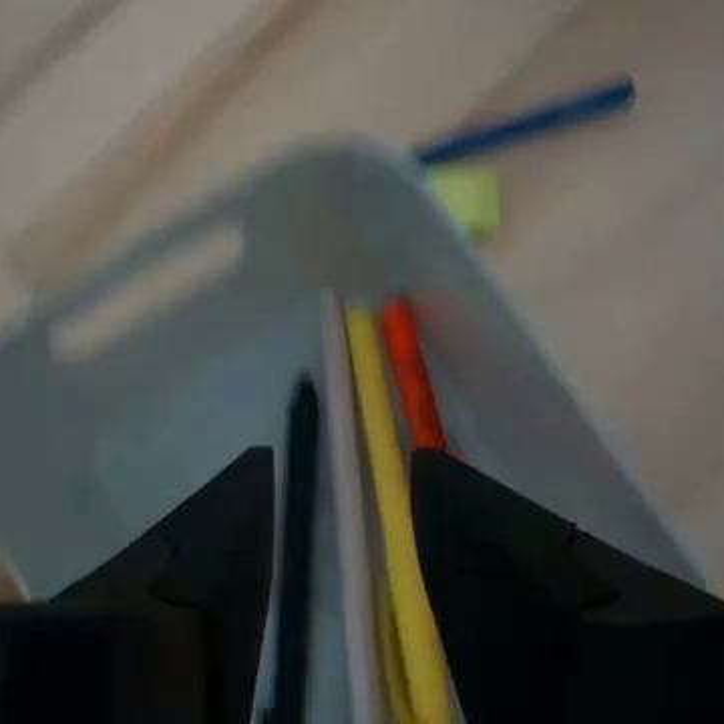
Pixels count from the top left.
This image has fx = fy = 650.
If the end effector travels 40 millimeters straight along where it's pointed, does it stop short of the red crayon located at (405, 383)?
Yes.
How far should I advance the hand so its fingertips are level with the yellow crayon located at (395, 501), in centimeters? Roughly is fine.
6 centimeters from the fingertips.
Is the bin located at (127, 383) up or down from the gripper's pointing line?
To aim directly at the bin located at (127, 383), the end effector must shift, in its own frame, down.
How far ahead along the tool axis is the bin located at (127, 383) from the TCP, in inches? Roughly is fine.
Looks like 4 inches.
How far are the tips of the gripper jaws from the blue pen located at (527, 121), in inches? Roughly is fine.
Distance is 7 inches.
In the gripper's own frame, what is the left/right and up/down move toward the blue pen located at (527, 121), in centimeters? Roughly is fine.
The gripper should go 7 centimeters to the right and 6 centimeters up.
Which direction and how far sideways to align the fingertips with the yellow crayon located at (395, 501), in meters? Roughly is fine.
Around 0.02 meters to the right.
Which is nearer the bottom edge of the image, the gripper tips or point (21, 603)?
Point (21, 603) is closer to the bottom edge than the gripper tips.
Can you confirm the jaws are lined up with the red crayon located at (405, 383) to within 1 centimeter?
No.
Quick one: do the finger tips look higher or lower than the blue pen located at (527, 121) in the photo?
The finger tips are lower in the photo.
